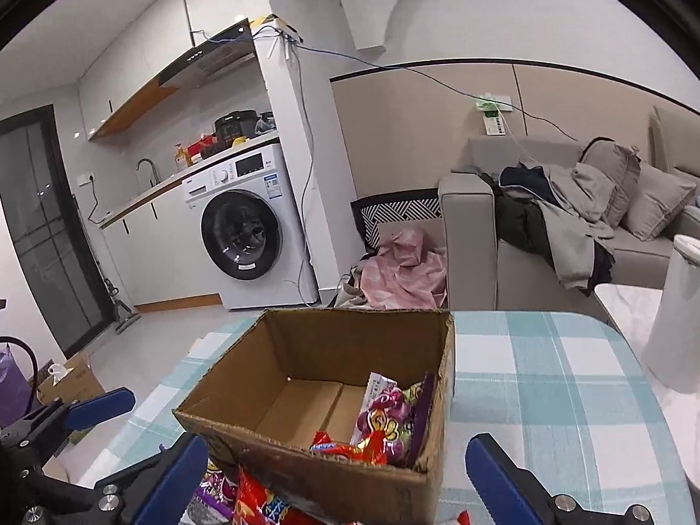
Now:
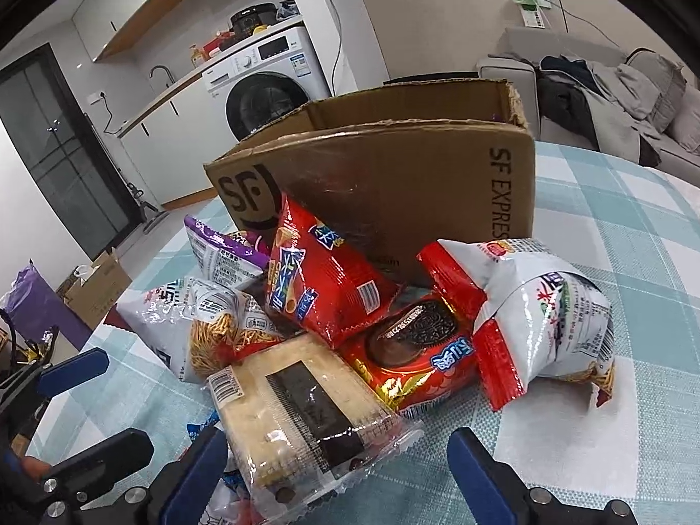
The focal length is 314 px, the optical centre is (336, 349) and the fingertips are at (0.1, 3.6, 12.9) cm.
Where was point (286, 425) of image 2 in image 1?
out of view
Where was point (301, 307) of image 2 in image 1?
out of view
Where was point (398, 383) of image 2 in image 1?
out of view
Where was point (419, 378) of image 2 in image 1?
out of view
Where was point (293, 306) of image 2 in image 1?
out of view
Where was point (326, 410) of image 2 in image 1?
out of view
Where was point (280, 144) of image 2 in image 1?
[234, 433]
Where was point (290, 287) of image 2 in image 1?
out of view
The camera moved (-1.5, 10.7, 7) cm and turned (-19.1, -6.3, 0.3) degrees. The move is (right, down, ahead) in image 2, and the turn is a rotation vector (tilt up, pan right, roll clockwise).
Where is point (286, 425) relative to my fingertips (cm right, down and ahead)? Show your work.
Match in image 1: out of view, so can't triangulate
Depth ≈ 11.7 cm
Right of the camera = (x - centre x) × depth / focal length = (286 - 336) × 11.7 / 314 = -1.9 cm
Down from the camera = (y - centre y) × depth / focal length = (425 - 349) × 11.7 / 314 = 2.8 cm
Offset = (right, down, depth) - fingertips = (-1.9, 2.8, 11.7) - (0.1, 3.6, 12.9) = (-2.0, -0.8, -1.2) cm
Is that point where the fingertips would close? maybe
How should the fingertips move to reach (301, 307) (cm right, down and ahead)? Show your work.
Match in image 1: out of view, so can't triangulate
Depth ≈ 15.1 cm
Right of the camera = (x - centre x) × depth / focal length = (301 - 336) × 15.1 / 314 = -1.7 cm
Down from the camera = (y - centre y) × depth / focal length = (307 - 349) × 15.1 / 314 = -2.0 cm
Offset = (right, down, depth) - fingertips = (-1.7, -2.0, 15.1) - (0.1, 3.6, 12.9) = (-1.8, -5.6, 2.2) cm
Is that point where the fingertips would close? no
